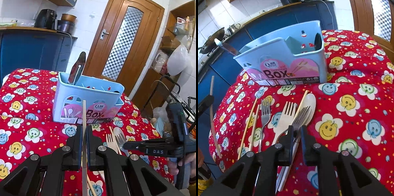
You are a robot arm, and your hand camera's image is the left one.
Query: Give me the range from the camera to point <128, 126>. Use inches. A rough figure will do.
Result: 13 inches
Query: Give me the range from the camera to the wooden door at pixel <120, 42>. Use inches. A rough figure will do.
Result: 54 inches
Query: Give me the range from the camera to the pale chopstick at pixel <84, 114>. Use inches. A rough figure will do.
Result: 5 inches
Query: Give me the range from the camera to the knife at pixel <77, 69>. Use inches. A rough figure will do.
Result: 7 inches
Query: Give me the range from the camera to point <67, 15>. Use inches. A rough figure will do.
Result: 41 inches
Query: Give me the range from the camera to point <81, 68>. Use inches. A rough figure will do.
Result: 7 inches
